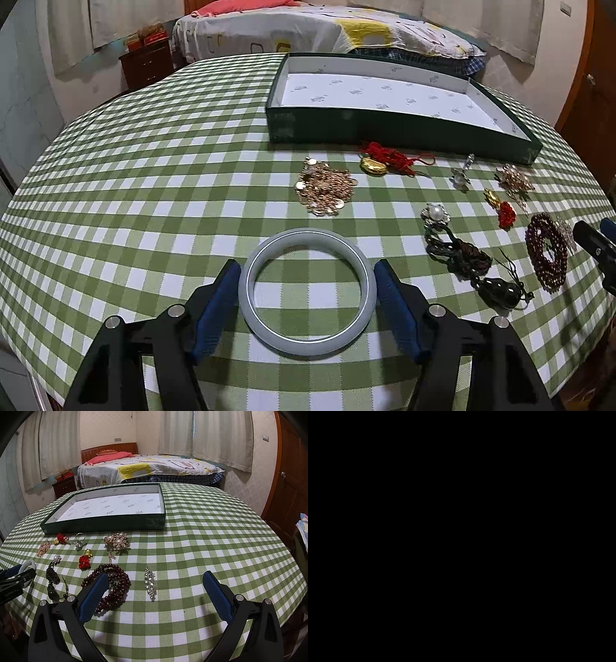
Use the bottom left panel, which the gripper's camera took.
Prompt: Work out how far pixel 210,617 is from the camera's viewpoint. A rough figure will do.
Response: 11 cm

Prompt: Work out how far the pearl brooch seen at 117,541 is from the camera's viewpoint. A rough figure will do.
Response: 18 cm

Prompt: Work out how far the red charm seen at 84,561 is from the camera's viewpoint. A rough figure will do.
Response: 16 cm

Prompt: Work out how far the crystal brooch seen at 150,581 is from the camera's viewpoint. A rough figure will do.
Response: 15 cm

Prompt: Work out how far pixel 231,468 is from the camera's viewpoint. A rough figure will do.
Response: 114 cm

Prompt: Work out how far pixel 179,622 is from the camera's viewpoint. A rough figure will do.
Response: 11 cm

